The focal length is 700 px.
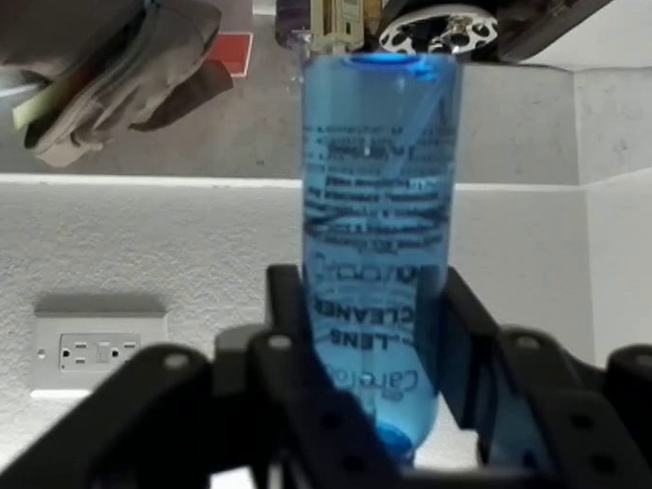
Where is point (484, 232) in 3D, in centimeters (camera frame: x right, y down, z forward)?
(14.7, -1.2, 68.7)

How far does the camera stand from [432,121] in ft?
0.45

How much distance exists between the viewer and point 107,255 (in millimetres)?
596

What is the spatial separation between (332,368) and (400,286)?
0.02 m

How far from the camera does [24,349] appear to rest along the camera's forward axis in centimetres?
57.3

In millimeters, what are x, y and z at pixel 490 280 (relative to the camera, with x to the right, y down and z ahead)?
(151, 34, 686)

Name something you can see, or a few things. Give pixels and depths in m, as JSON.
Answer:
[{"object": "blue bottle", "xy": [374, 205], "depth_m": 0.140}]

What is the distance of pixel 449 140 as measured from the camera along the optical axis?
0.468 ft

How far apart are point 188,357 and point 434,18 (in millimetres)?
515

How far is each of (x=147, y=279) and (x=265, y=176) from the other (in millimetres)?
138

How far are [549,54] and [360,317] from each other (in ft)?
1.53

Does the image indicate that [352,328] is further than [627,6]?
No

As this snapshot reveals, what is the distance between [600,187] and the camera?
686mm

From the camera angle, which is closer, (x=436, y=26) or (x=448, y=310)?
(x=448, y=310)

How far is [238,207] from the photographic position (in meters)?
0.63

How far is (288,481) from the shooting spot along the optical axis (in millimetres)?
98

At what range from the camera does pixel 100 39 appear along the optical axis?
14.87 inches

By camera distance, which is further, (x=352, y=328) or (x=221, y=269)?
(x=221, y=269)
